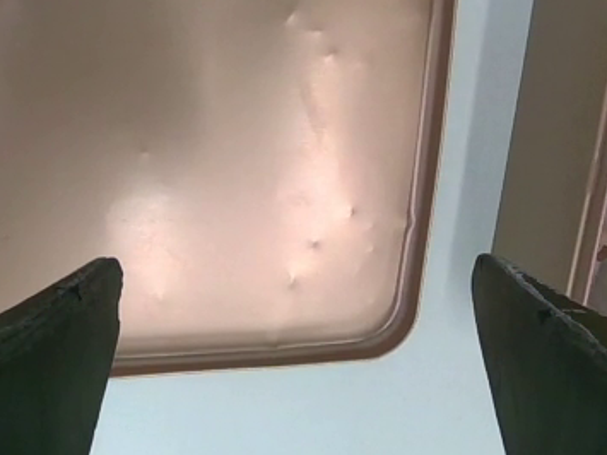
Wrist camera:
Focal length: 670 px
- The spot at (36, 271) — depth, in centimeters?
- 24.5 cm
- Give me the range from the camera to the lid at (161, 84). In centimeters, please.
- 23.8 cm
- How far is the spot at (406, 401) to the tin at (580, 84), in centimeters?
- 15.8 cm
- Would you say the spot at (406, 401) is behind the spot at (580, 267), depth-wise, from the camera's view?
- yes
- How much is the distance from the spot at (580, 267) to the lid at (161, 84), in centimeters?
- 16.8 cm
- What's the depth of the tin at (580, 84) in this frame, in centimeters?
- 24.5 cm
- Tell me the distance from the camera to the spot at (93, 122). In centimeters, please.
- 23.5 cm
